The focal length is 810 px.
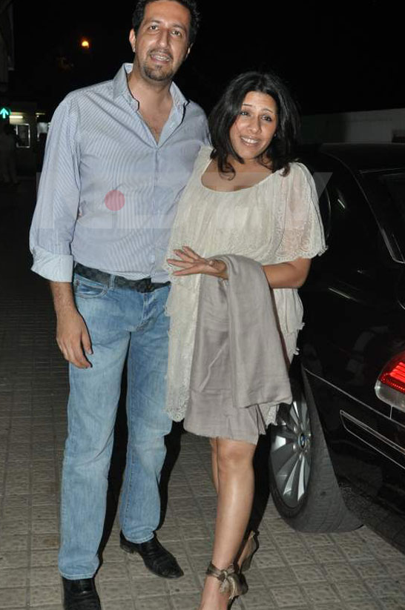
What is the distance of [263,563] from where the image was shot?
3366mm

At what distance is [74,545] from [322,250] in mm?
1400

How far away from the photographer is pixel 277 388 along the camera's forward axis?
2.70 metres

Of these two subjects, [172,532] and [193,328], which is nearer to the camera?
[193,328]

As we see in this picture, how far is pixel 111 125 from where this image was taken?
8.98 ft

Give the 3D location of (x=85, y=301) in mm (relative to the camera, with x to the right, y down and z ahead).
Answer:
(-408, -13, 2821)

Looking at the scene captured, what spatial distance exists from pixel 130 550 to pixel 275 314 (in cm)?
129

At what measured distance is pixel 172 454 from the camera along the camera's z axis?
180 inches

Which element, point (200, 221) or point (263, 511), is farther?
point (263, 511)

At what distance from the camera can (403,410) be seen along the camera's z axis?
2621 millimetres

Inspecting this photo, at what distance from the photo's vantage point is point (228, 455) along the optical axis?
2.82 m

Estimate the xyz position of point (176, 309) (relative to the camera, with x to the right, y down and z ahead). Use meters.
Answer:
(-0.09, 0.02, 2.85)

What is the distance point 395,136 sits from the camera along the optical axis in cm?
1344

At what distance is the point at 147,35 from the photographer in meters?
2.73

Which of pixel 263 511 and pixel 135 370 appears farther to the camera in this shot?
pixel 263 511

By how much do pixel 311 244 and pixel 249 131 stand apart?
44 centimetres

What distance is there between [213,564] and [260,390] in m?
0.67

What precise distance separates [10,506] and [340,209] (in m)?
2.07

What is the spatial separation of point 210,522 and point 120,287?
55.5 inches

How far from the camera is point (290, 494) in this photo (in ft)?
11.9

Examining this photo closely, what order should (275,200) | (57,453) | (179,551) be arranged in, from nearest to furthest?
(275,200), (179,551), (57,453)

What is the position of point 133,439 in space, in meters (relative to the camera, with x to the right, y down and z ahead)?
(-0.27, 0.53, 3.19)

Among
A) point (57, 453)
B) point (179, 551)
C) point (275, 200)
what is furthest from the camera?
point (57, 453)
